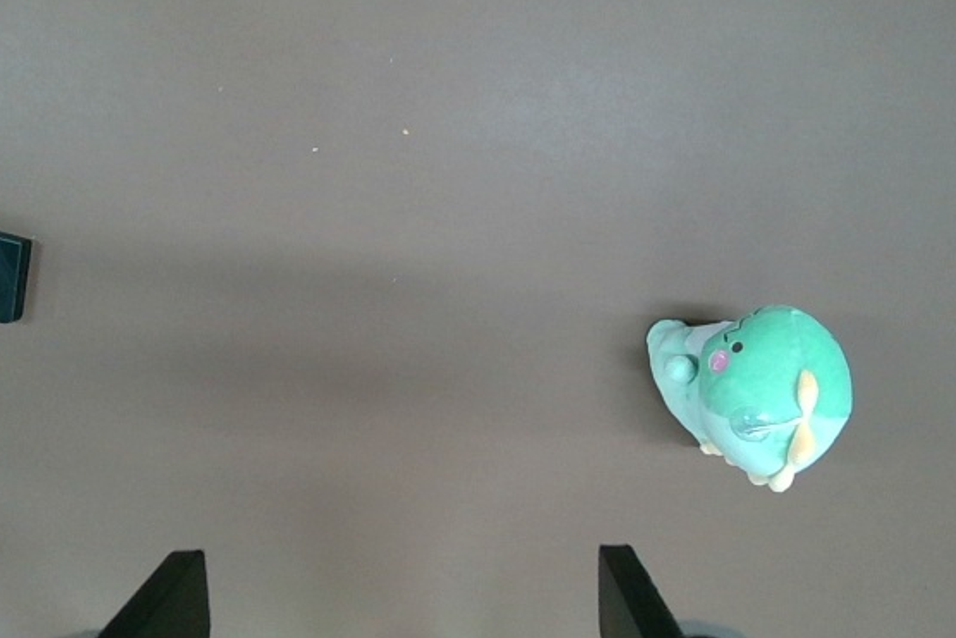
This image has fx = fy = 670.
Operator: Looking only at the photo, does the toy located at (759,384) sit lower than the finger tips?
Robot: No.
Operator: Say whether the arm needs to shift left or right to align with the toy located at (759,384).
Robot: That's right.
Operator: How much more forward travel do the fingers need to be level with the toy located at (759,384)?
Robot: 292mm along the approach axis.
